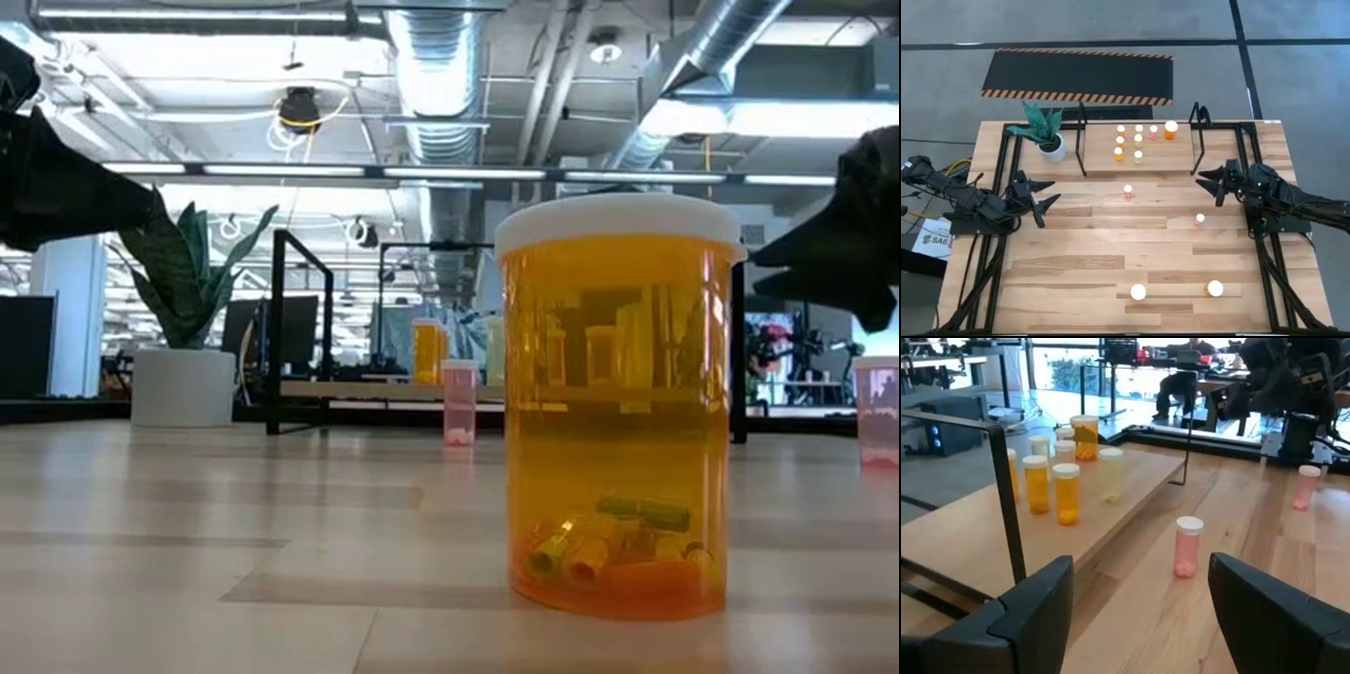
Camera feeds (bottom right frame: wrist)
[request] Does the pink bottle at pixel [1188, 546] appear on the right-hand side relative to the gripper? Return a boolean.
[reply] True
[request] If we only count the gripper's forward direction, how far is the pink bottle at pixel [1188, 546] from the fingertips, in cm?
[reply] ~21.1 cm
